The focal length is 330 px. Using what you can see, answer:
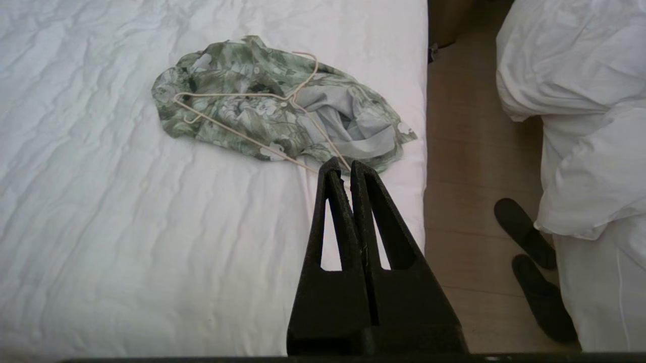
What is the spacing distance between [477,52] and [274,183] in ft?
4.773

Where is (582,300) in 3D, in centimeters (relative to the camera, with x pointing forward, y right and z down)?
(76.0, 61.5, 28.0)

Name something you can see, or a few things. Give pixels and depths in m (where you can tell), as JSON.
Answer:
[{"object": "shirt", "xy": [272, 106], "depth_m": 0.617}, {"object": "hanger", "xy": [252, 118]}]

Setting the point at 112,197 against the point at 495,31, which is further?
the point at 495,31

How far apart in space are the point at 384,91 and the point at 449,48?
1.125 meters

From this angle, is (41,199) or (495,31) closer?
(41,199)

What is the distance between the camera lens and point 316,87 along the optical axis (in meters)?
0.618

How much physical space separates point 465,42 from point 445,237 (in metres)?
1.036

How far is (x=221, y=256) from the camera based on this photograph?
1.744ft

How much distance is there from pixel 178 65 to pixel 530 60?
0.979m

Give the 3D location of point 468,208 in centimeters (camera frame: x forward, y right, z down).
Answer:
(123.9, 55.6, 9.9)

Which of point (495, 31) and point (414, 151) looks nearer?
point (414, 151)

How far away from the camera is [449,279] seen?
1.132 meters

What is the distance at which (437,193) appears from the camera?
1264 mm

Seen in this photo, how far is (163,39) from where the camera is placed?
0.751 metres

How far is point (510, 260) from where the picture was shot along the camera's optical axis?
115.9 cm

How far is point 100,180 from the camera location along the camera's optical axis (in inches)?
23.08

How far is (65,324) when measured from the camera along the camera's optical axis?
0.485 m
